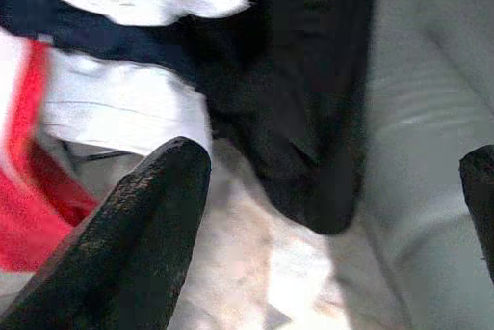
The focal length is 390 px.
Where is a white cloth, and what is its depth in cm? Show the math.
Pixel: (129, 106)
Edges: (46, 93), (208, 119)
Size in the image = √((208 − 46)² + (119 − 93)²) = 164 px
Actual size ≈ 16.6 cm
Depth = focal length × actual size ÷ size in the image = 390 × 16.6 ÷ 164 = 39.5 cm
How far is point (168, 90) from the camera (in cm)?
38.9
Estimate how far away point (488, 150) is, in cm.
9.3
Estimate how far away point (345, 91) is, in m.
0.429
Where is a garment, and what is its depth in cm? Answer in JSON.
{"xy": [27, 177], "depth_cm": 35.9}
